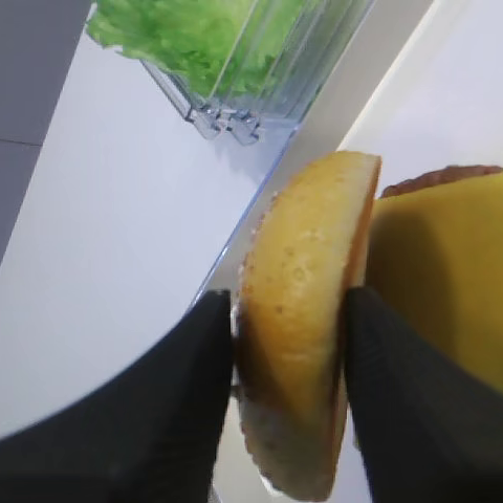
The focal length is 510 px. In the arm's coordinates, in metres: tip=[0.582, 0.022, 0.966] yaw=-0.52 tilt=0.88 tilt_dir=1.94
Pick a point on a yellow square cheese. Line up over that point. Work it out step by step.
Yellow square cheese: at (472, 256)
Going straight down, the gripper lands at: (287, 346)
Gap right in the image ≈ 0.019 m
Gap up in the image ≈ 0.023 m
Image right, in the arm's axes = (cos(yaw), sin(yaw)) = (cos(-0.52), sin(-0.52)) = (0.868, -0.497)
Image up, in the arm's axes = (-sin(yaw), cos(yaw)) = (0.497, 0.868)
Move = gap right × image right + gap up × image up = 0.019 × (0.868, -0.497) + 0.023 × (0.497, 0.868) = (0.028, 0.011) m
Target = tip + move = (0.582, 0.022) + (0.028, 0.011) = (0.610, 0.033) m
Length of the move = √(0.028² + 0.011²) = 0.030 m
Lined up before moving (within 0.02 m)? 0.030 ≥ 0.02, so no
